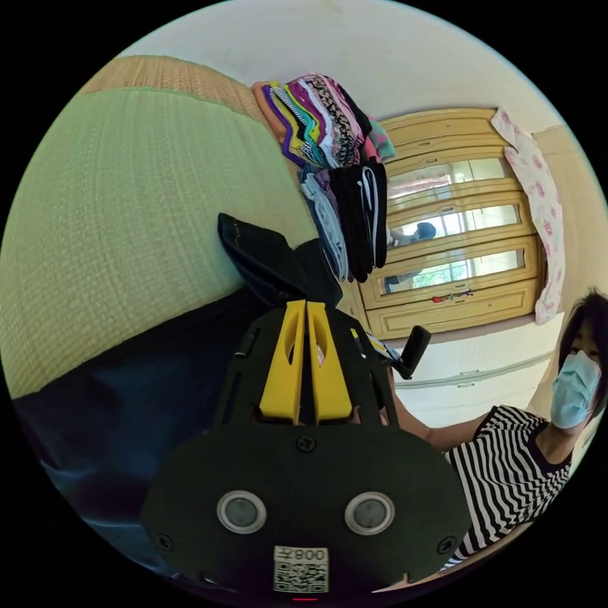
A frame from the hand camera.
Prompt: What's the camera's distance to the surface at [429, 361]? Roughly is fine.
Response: Depth: 1.70 m.

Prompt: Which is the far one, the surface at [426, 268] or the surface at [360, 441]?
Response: The surface at [426, 268] is further away.

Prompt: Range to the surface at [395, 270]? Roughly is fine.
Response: I'd say 1.52 m.

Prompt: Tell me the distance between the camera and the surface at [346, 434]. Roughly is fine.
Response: Its depth is about 0.05 m.

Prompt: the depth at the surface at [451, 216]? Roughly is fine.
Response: Roughly 1.07 m from the viewpoint.

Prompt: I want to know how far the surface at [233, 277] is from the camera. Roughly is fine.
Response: About 0.31 m.

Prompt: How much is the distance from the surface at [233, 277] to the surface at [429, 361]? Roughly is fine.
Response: The distance is about 2.17 m.

